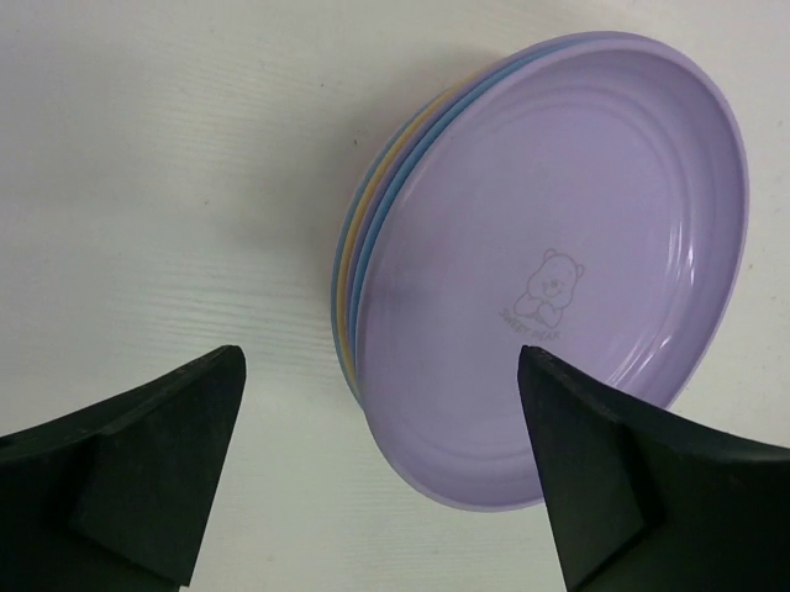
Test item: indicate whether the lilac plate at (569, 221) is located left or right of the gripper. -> It's right for the lilac plate at (569, 221).
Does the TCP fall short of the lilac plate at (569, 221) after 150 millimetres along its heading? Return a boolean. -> False
